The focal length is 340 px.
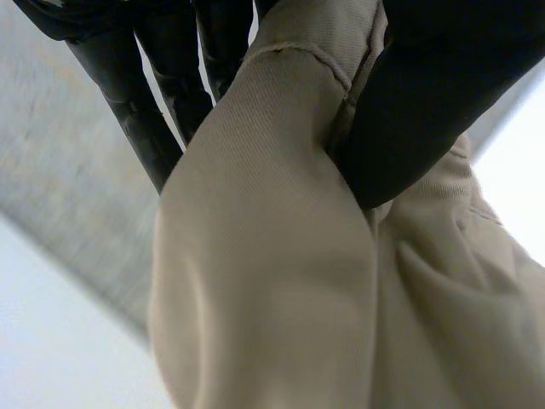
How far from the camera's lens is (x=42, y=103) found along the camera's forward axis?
511 millimetres

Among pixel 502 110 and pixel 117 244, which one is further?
pixel 502 110

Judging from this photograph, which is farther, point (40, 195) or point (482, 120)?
point (482, 120)

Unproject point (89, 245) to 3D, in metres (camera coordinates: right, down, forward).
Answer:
(-0.277, 0.058, 0.502)

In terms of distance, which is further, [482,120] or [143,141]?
[482,120]

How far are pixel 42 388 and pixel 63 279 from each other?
0.147 meters

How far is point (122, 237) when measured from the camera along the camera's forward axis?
1.669 feet

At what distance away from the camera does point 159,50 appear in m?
0.120

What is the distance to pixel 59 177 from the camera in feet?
1.658

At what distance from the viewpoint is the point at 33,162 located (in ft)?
1.651

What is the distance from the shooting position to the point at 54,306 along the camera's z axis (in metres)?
0.474

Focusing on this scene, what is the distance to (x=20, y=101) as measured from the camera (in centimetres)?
50.8

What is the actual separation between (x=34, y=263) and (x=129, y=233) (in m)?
0.134

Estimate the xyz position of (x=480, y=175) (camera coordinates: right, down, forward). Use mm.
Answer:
(322, -50, 516)

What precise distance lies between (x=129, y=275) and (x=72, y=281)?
0.079 meters

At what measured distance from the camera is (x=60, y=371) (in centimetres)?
45.9

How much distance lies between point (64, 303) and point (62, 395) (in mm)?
123

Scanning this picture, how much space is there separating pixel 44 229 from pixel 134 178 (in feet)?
0.494

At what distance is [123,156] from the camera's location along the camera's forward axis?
0.518 meters

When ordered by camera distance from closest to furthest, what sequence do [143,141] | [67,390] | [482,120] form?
[143,141], [67,390], [482,120]

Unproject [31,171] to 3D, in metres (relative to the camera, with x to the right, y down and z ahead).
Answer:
(-0.367, -0.054, 0.502)

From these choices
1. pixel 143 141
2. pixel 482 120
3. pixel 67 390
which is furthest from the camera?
pixel 482 120

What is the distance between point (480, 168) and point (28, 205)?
704 mm
